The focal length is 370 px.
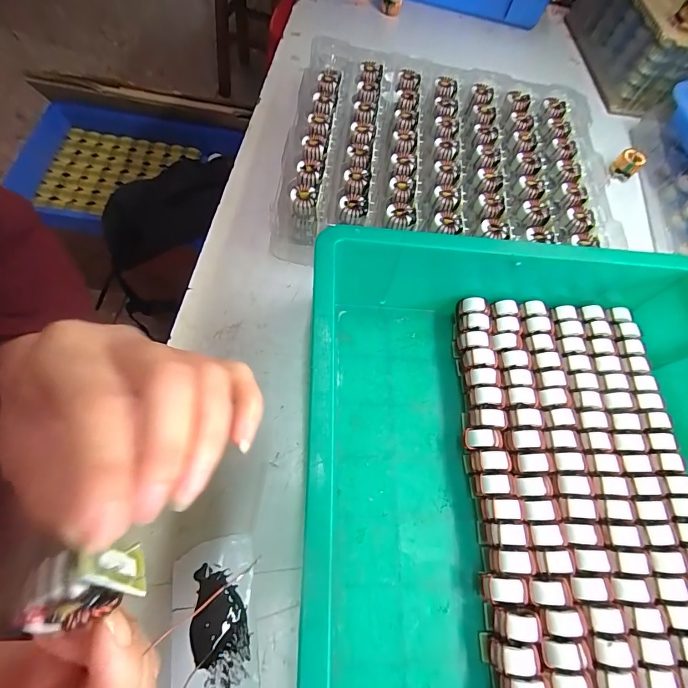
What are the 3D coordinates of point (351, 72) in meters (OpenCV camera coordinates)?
(0.009, -0.287, 0.389)

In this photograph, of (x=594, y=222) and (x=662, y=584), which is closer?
(x=662, y=584)

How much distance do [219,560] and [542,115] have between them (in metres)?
0.507

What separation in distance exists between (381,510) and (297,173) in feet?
0.888

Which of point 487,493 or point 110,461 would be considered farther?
point 487,493

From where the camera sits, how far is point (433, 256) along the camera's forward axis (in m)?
0.256

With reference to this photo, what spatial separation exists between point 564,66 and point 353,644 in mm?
799

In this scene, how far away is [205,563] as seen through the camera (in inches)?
8.91

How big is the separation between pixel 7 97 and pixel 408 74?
1.724 metres

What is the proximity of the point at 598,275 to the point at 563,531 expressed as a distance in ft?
0.604

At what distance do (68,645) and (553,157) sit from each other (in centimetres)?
47.4

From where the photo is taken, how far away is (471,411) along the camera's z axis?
0.873ft

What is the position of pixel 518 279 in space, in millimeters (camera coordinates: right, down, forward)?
(133, -49, 278)

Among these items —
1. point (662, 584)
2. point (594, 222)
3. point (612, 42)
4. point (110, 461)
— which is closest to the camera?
point (110, 461)

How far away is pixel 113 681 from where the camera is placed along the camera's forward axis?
0.105 m

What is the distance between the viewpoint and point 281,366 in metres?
0.290

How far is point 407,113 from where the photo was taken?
0.363 meters

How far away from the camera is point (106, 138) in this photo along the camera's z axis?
69.9cm

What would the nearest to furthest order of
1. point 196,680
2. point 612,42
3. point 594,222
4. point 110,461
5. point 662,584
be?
point 110,461 → point 196,680 → point 662,584 → point 594,222 → point 612,42

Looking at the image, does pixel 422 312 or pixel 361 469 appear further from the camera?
pixel 422 312

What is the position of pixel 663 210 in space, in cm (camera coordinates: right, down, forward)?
(34.4, -14.3, 39.3)

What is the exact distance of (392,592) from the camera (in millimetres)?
229

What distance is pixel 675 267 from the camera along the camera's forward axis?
10.47 inches
